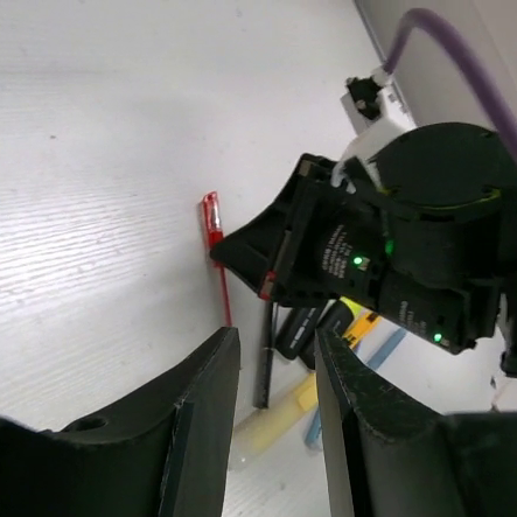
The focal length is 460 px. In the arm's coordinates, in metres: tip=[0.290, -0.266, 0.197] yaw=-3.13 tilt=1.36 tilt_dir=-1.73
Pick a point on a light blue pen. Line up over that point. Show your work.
Light blue pen: at (312, 440)
Spot straight below the gripper: (94, 408)
Gap right in the picture ≈ 0.182 m
Gap up in the picture ≈ -0.008 m
Picture right, in the arm's axes = (cos(yaw), sin(yaw)) = (cos(-3.13), sin(-3.13)) = (-1.000, -0.012)
Picture up, in the arm's axes = (-sin(yaw), cos(yaw)) = (0.012, -1.000)
Move = gap right × picture right + gap up × picture up = 0.182 × (-1.000, -0.012) + (-0.008) × (0.012, -1.000) = (-0.182, 0.006) m
Goal = tip + move = (0.290, -0.266) + (-0.182, 0.006) = (0.108, -0.260) m
Length of the move = √((-0.182)² + 0.006²) = 0.182 m
Lined up to begin with (within 0.02 m)? 0.182 ≥ 0.02, so no
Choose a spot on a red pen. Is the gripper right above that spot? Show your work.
Red pen: at (211, 216)
Spot straight below the gripper: (94, 408)
Gap right in the picture ≈ 0.067 m
Gap up in the picture ≈ 0.163 m
Picture right, in the arm's axes = (cos(yaw), sin(yaw)) = (cos(-3.13), sin(-3.13)) = (-1.000, -0.012)
Picture up, in the arm's axes = (-sin(yaw), cos(yaw)) = (0.012, -1.000)
Move = gap right × picture right + gap up × picture up = 0.067 × (-1.000, -0.012) + 0.163 × (0.012, -1.000) = (-0.065, -0.164) m
Goal = tip + move = (0.290, -0.266) + (-0.065, -0.164) = (0.225, -0.430) m
Length of the move = √((-0.065)² + (-0.164)²) = 0.176 m
Lined up (within 0.02 m)? 0.176 ≥ 0.02, so no
